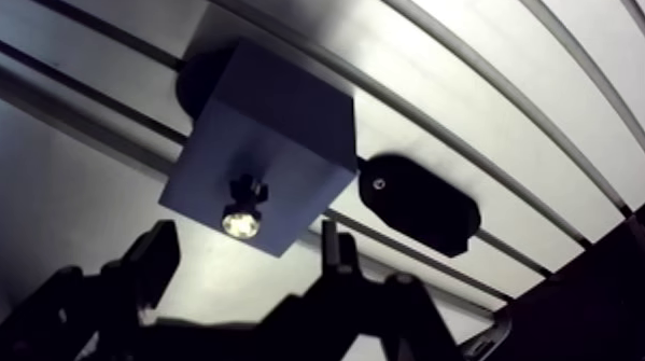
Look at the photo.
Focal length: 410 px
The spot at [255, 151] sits 18.1 cm from the camera.
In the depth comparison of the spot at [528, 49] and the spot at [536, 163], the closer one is the spot at [528, 49].
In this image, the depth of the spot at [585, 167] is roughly 27.4 cm.
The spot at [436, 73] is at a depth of 22.7 cm.
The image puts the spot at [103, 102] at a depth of 24.7 cm.
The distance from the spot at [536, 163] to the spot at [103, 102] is 30.2 cm.
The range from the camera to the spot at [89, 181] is 27.4 cm.
